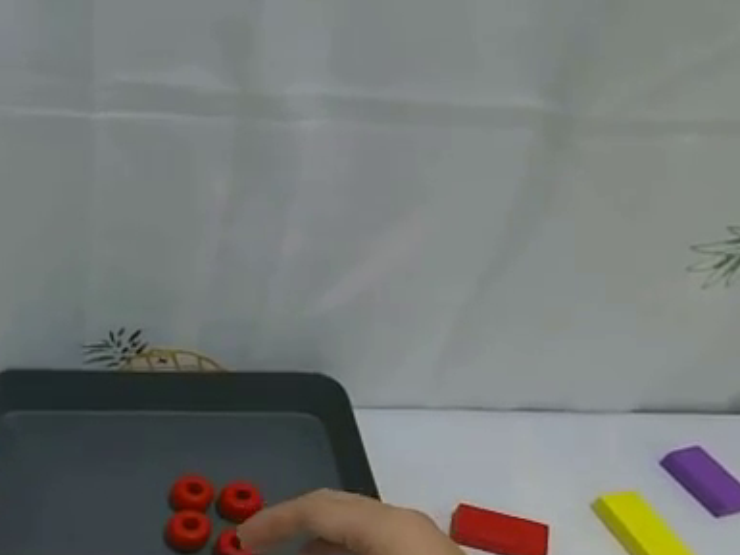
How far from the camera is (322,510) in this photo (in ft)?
1.377

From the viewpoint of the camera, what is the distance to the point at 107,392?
24.88 inches

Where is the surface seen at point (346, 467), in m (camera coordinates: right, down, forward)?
(-0.013, 0.150, 0.636)

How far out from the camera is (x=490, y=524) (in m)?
0.618

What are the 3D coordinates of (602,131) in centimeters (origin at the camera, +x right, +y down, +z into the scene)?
(11.6, -8.0, 53.3)

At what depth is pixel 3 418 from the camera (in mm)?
603

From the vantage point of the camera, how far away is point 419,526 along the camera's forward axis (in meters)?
0.419

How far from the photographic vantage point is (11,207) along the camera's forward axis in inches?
19.06

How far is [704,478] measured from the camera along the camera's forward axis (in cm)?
69.8

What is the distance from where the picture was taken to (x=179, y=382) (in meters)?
0.652

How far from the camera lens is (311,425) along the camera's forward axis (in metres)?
0.659

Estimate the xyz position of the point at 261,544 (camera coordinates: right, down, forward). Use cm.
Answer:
(-5.1, 14.9, 43.4)
